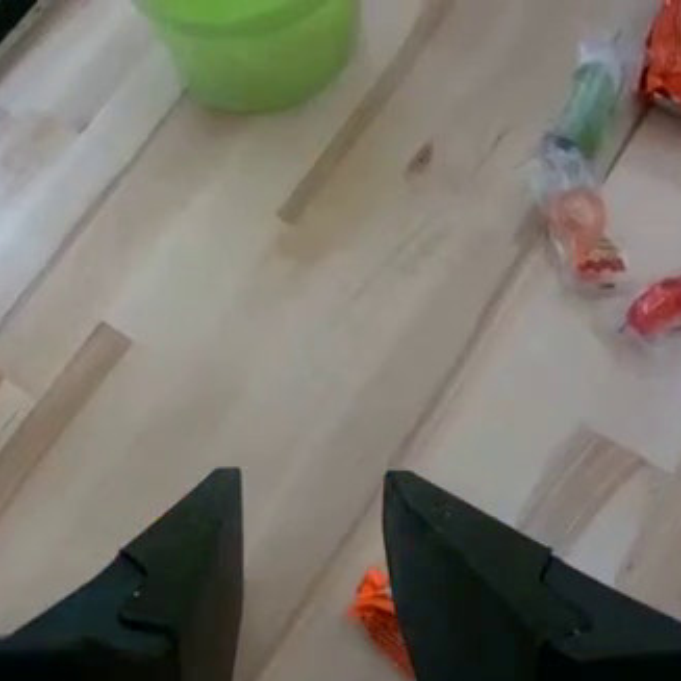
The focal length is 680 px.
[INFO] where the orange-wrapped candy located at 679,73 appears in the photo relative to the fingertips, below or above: Above
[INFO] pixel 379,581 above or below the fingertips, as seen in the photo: Below
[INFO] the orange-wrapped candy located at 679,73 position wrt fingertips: Right 0.193 metres, up 0.085 metres and forward 0.255 metres
